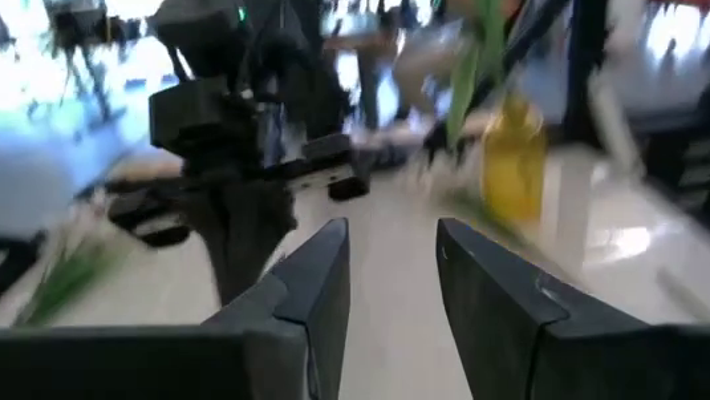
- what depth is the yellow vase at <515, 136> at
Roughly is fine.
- 44 centimetres or so.
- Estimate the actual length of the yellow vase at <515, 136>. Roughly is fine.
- 14 centimetres end to end.
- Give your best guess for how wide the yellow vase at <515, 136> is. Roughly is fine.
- About 6 centimetres.
